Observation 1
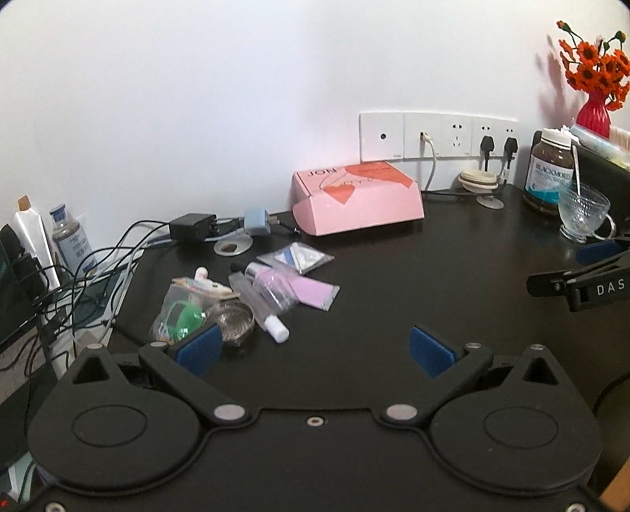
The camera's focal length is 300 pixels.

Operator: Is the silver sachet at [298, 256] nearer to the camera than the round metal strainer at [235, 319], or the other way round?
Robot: round metal strainer
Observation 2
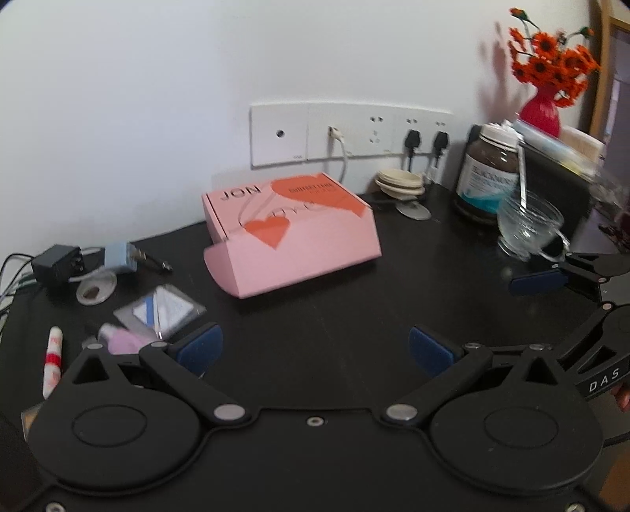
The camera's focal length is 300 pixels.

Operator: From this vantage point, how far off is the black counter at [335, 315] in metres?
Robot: 0.281
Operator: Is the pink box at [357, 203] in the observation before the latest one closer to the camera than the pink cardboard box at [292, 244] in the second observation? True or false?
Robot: False.
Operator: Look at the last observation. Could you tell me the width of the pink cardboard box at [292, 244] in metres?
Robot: 0.190
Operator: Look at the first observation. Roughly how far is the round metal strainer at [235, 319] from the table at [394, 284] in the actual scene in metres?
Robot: 0.177
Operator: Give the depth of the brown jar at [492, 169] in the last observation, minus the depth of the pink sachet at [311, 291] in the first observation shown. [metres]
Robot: 0.072
